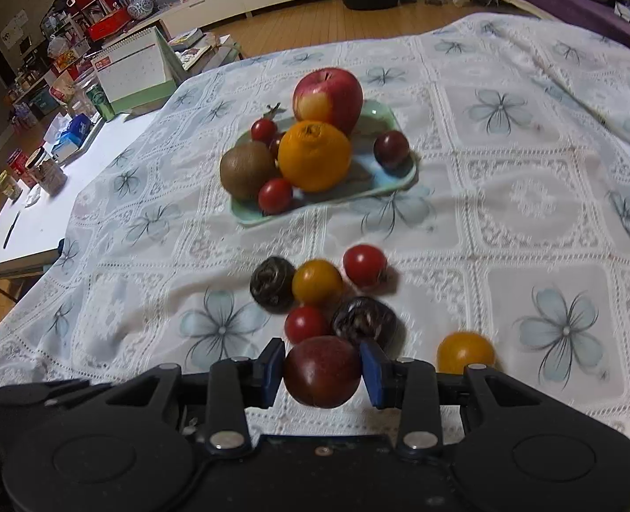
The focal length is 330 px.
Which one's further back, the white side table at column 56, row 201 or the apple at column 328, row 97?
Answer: The white side table.
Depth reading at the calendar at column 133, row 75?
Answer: 70.9cm.
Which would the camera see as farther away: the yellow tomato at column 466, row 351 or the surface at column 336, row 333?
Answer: The surface at column 336, row 333.
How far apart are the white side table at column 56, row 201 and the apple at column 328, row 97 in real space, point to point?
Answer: 86.6cm.
